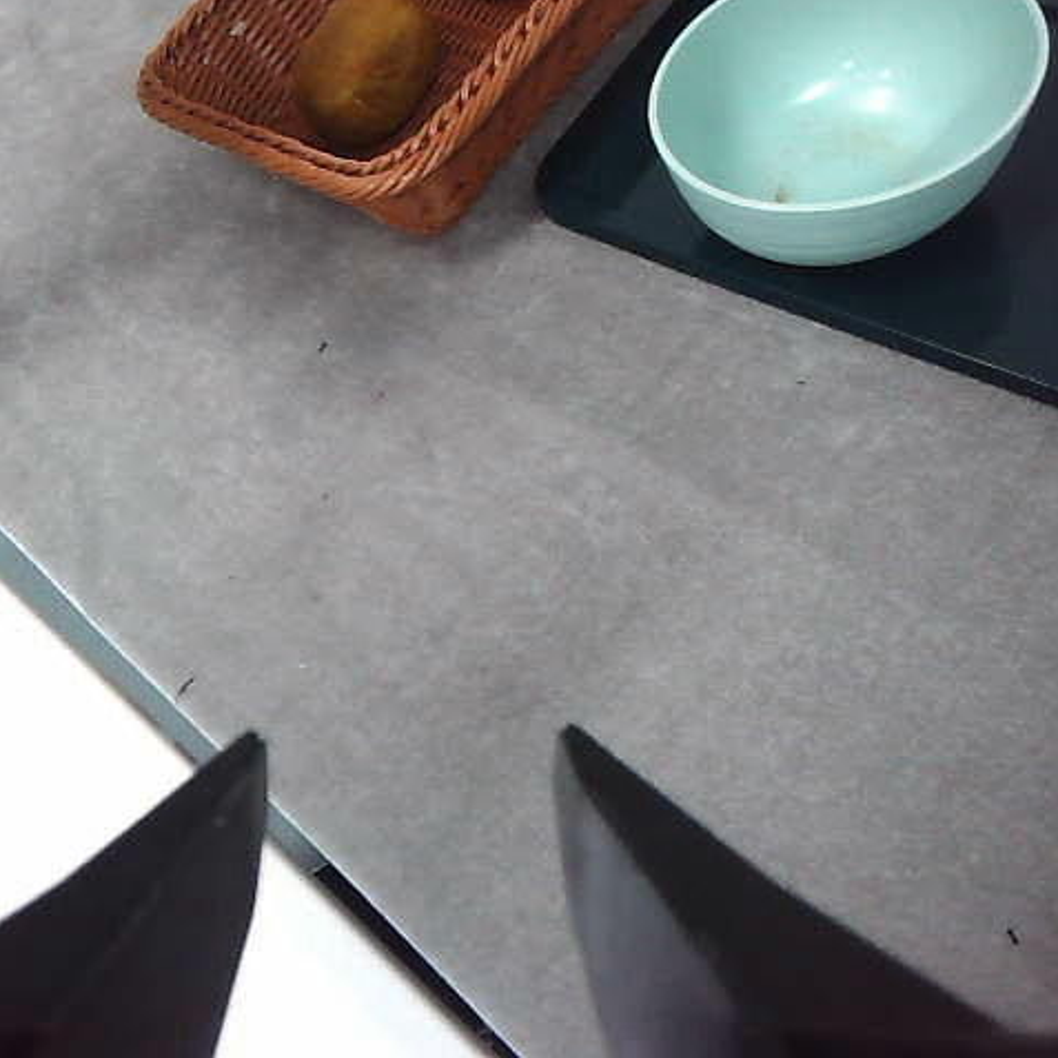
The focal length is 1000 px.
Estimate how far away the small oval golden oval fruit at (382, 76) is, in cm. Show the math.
Real size: about 6.0 cm
Edges: (300, 53), (428, 90)
Size in pixels = sqrt((428 - 300)^2 + (90 - 53)^2) = 133 px
Distance from the camera = focal length * real size / size in pixels = 1000 * 6.0 / 133 = 45.1 cm
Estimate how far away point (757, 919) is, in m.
0.079
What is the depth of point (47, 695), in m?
0.405
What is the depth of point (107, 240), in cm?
53.0
